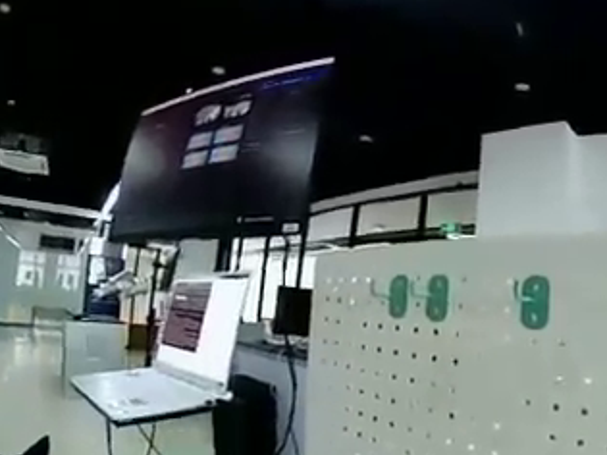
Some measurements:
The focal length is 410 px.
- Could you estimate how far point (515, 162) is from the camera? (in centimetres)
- ~287 cm
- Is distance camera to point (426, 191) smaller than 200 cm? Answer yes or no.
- no
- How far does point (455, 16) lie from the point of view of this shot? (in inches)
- ~84 in
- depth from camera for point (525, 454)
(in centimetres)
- ~25 cm
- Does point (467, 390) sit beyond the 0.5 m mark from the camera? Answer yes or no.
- no
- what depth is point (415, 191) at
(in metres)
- ~4.38 m
